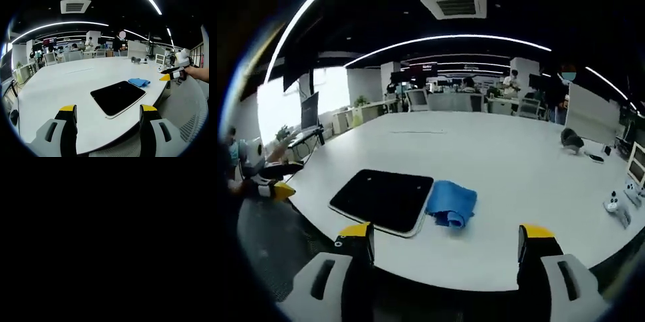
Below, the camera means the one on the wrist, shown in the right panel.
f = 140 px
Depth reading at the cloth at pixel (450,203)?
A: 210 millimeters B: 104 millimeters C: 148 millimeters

A

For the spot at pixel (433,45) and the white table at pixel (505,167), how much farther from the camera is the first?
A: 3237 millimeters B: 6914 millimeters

A

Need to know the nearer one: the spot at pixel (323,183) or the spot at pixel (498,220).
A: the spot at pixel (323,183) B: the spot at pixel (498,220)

B

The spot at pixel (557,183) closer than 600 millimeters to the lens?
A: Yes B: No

A

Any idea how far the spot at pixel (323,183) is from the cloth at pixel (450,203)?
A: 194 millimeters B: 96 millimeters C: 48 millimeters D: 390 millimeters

D

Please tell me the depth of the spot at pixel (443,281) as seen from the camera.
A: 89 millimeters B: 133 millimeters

B

